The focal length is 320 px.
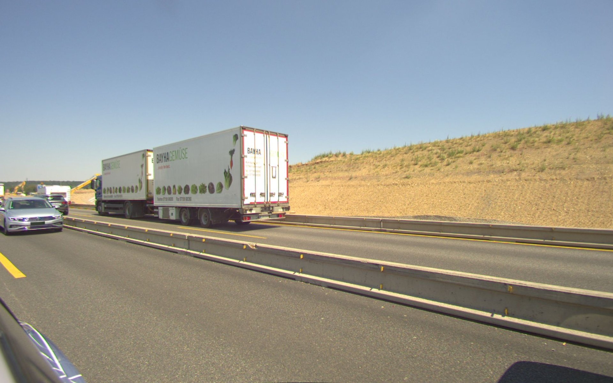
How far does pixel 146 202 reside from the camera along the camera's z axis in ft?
65.7

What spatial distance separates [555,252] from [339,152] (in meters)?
65.0

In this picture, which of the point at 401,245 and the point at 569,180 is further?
the point at 569,180

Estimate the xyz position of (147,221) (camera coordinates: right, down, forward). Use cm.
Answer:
(-942, 181, 1944)

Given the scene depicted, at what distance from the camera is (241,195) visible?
40.1ft

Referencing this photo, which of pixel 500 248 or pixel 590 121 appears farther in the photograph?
pixel 590 121

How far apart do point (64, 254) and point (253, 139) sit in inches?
260

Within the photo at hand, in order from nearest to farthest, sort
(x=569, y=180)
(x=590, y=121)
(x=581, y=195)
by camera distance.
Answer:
1. (x=581, y=195)
2. (x=569, y=180)
3. (x=590, y=121)

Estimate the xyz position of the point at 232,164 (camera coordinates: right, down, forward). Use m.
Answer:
(-2.77, -1.00, 12.68)

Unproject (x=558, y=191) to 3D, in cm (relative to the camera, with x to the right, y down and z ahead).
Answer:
(2325, 7, 2881)

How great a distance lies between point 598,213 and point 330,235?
85.4 feet

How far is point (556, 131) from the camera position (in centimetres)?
4105

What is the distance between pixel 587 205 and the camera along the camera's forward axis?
1026 inches

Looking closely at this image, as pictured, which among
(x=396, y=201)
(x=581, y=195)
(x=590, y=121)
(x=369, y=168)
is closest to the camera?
(x=581, y=195)

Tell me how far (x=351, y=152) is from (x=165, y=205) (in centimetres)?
5783

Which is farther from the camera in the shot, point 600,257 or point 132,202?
point 132,202

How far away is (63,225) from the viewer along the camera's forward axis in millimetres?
15408

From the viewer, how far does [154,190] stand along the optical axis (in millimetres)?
17767

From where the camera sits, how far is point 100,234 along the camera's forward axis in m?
11.7

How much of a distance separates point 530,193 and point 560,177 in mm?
3449

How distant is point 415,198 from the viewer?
121ft

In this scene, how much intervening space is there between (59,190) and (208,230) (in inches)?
1266

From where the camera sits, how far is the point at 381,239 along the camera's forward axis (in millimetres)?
10283
